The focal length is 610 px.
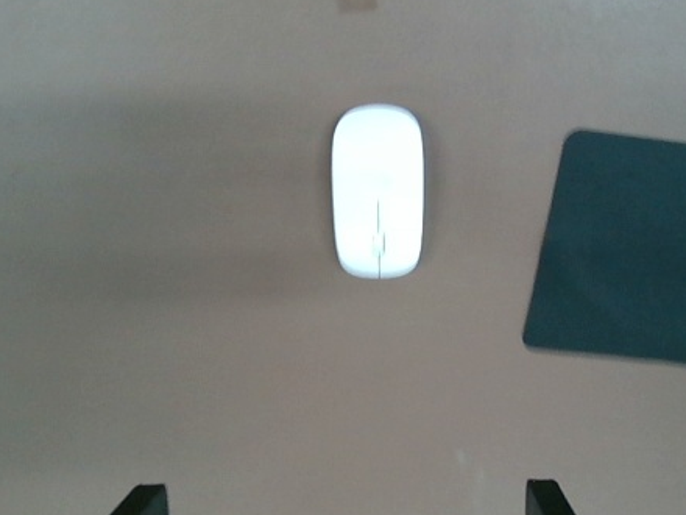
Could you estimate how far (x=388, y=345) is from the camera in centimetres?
44.5

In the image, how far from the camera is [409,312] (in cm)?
43.5

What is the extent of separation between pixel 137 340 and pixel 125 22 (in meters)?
0.22

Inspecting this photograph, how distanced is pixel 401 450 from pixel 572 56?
31.4 cm

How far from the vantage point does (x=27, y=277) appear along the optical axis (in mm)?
441

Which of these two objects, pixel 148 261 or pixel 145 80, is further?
pixel 148 261

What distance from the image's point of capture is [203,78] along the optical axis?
38.9 cm

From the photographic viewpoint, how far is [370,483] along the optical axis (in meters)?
0.49

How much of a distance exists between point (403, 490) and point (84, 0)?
0.42 metres

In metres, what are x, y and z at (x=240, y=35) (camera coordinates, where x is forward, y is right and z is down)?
(0.379, -0.062, -0.137)

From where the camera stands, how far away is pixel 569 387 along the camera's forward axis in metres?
0.45

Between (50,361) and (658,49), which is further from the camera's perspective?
(50,361)

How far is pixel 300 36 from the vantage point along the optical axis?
377 mm

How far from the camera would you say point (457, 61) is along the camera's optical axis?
376mm

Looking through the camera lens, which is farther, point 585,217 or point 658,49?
point 585,217

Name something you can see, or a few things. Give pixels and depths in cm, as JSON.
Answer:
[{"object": "mouse", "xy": [379, 189], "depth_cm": 39.3}]

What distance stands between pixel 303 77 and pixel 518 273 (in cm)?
19.8

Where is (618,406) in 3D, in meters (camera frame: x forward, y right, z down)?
(0.452, 0.214, 0.116)
